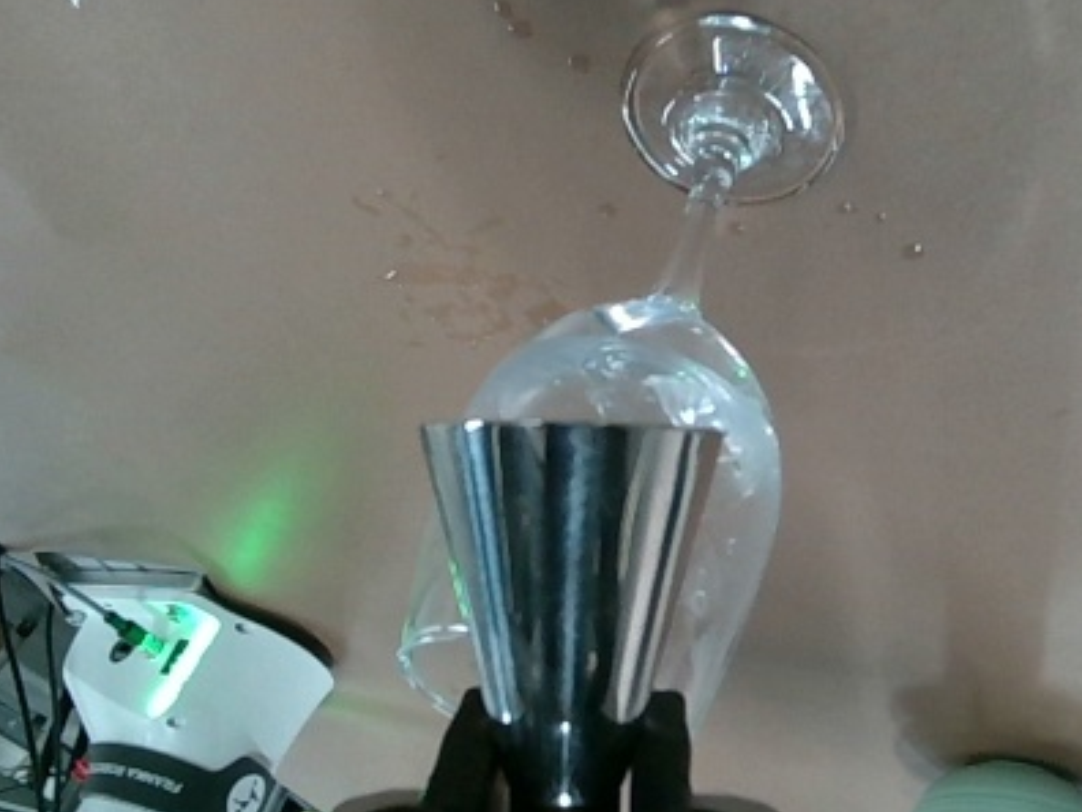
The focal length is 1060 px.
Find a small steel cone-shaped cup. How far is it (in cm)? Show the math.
Pixel: (569, 518)
Opposite edges: (561, 805), (571, 425)
Size in pixels = √((571 - 561)² + (805 - 425)²) = 380 px
Physical size ≈ 4.9 cm
Depth = focal length · physical size / size in pixels = 1060 · 4.9 / 380 = 13.7 cm
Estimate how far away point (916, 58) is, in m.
0.298
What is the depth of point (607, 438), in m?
0.129
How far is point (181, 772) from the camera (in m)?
0.717
